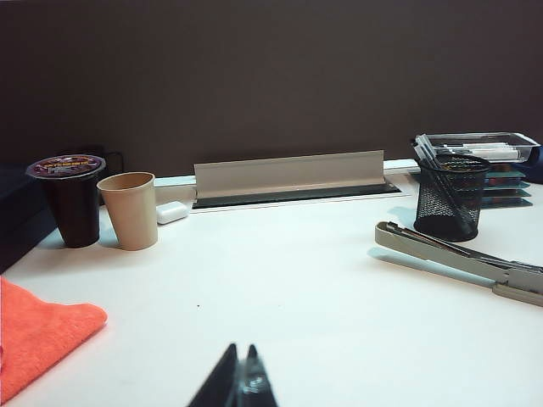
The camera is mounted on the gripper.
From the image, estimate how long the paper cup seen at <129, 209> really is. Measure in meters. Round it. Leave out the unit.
0.11

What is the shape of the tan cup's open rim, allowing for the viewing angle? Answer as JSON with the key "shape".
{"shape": "circle"}

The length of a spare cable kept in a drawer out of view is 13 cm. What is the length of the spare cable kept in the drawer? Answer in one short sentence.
The spare cable is 13 cm long.

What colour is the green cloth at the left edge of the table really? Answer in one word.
Orange

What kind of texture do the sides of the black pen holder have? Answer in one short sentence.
The sides have a mesh texture with many tiny holes.

